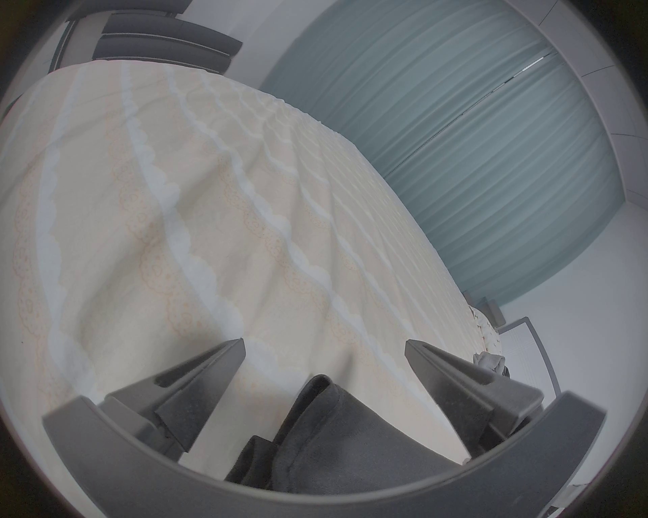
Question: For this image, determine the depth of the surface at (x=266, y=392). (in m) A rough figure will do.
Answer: Roughly 0.08 metres.

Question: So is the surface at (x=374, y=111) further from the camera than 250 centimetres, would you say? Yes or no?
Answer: No.

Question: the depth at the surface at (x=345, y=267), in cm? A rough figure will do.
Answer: Approximately 19 centimetres.

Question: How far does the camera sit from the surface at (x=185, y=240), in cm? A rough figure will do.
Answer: Maybe 9 centimetres.

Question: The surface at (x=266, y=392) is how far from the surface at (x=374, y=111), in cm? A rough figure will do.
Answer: 173 centimetres

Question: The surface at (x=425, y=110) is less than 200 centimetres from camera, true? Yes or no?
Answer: Yes.

